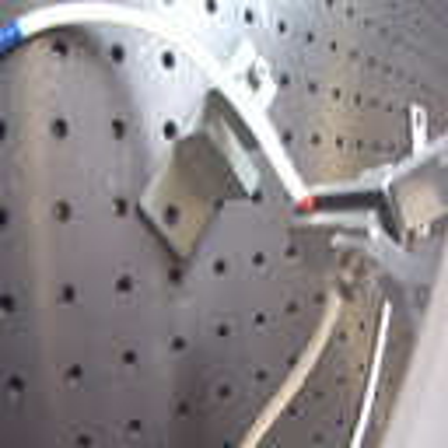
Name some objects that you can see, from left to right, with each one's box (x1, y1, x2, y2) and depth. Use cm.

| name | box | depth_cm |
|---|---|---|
| gray metal angle bracket | [140, 38, 276, 259] | 15.4 |
| small metal plate | [410, 105, 427, 154] | 30.0 |

